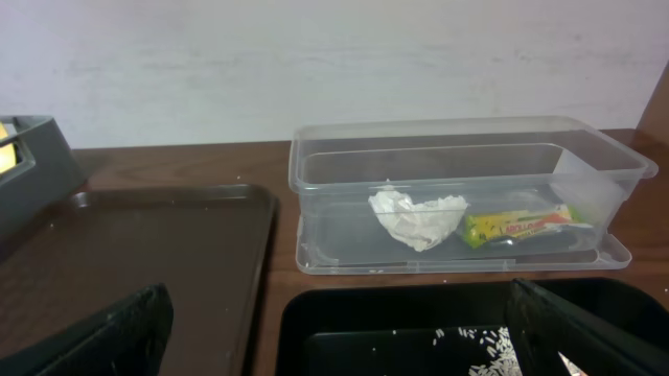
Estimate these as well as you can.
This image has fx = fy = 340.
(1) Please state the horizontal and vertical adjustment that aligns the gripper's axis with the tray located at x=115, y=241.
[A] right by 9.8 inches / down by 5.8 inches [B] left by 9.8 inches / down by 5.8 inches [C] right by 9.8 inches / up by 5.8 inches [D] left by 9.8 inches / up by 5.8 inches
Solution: [B] left by 9.8 inches / down by 5.8 inches
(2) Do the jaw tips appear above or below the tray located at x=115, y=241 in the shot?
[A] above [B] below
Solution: [B] below
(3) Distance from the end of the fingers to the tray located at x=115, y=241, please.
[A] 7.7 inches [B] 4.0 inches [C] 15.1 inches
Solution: [C] 15.1 inches
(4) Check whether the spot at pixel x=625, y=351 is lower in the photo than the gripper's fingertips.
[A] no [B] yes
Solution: [B] yes
